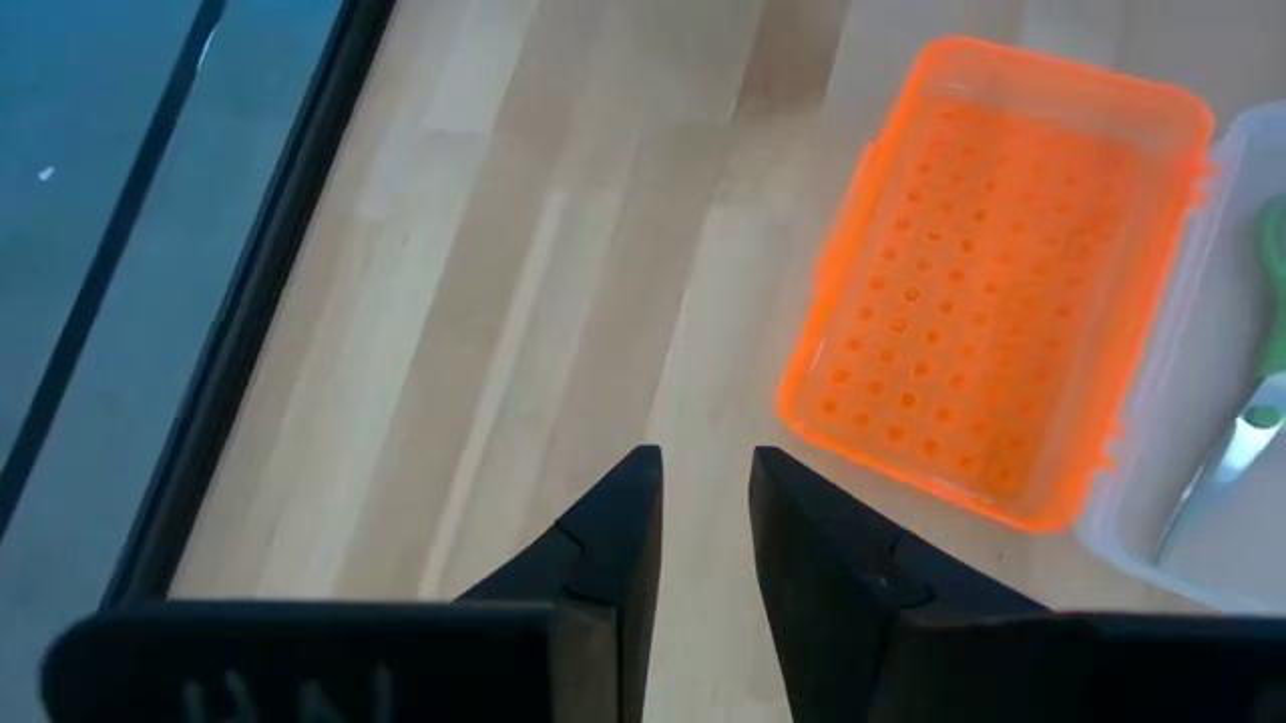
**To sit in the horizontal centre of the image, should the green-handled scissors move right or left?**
left

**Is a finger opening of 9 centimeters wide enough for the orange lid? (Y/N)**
N

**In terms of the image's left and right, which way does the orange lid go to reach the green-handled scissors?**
right

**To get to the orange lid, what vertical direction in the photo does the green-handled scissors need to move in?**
up

